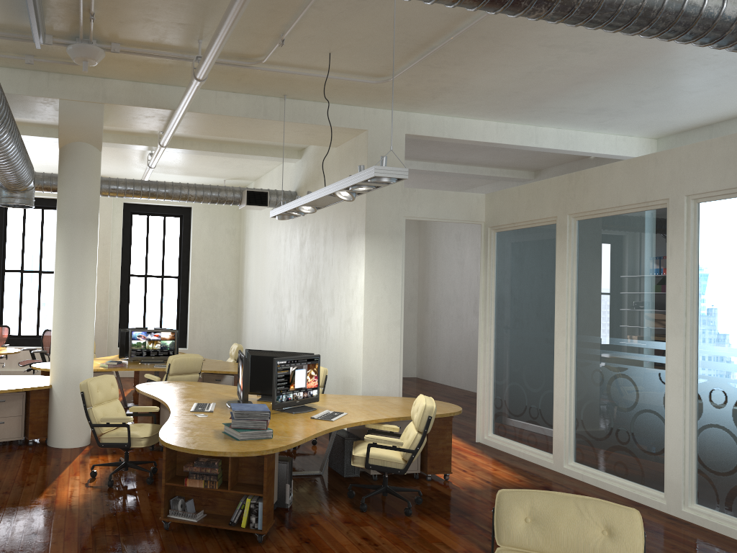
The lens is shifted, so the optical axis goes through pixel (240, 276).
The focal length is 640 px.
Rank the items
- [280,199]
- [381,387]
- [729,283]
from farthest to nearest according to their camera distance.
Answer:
[280,199]
[381,387]
[729,283]

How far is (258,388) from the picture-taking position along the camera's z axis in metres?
7.15

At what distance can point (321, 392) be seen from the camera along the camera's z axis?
27.3 ft

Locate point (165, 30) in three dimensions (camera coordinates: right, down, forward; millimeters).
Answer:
(-735, -2382, 6185)

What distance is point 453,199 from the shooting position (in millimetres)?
8703

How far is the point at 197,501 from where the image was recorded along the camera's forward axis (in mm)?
5283

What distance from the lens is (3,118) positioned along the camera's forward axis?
5909 millimetres

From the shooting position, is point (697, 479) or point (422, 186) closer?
point (697, 479)

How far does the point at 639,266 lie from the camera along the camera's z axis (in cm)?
642

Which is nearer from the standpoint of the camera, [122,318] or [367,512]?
[367,512]

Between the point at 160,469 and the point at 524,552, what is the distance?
4548mm

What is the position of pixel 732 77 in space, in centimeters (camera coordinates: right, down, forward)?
(534, -216, 694)

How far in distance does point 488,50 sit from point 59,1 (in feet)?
13.7

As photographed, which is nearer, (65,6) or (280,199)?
(65,6)

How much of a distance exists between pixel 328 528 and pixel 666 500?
332cm

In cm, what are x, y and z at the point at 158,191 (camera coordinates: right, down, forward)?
(-136, -140, 1054)

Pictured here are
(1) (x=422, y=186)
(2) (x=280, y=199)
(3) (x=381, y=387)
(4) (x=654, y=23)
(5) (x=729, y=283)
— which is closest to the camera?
(4) (x=654, y=23)

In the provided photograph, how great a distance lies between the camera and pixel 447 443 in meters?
6.77

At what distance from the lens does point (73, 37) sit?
21.0 feet

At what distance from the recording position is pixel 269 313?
12513 mm

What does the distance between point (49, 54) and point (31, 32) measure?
585 millimetres

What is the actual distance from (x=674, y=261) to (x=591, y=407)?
1862 millimetres

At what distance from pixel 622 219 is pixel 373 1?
140 inches
